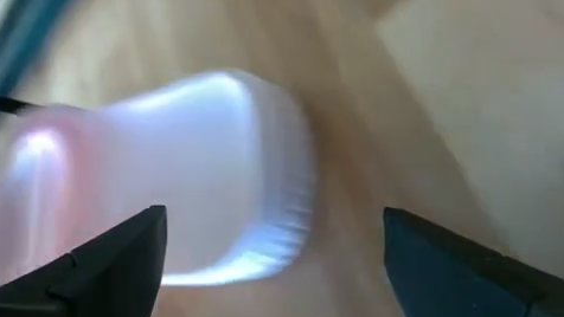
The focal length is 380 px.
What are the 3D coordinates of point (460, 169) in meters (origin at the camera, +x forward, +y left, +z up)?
(0.108, -0.048, -0.003)

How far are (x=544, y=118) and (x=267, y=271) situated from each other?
0.310 feet

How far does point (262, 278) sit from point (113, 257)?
83 millimetres

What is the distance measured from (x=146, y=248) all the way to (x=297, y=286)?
0.066 meters

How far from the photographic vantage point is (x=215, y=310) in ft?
0.509

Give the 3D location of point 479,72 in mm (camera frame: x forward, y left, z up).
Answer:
(108, -53, 23)

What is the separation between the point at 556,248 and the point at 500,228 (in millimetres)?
11

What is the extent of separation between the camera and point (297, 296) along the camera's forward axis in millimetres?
133

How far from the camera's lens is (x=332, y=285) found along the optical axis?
0.126 metres

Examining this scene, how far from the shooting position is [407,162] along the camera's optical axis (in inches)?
4.60

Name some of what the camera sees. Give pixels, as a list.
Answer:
- pink slide (149,180)

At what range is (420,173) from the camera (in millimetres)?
114

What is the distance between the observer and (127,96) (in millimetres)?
217

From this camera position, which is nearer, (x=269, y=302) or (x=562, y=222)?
(x=562, y=222)

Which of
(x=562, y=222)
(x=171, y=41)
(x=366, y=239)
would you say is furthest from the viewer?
(x=171, y=41)

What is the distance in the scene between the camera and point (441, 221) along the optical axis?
109 mm

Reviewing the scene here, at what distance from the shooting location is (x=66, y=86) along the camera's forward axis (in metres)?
0.273

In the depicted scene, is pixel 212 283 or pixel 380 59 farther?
pixel 212 283
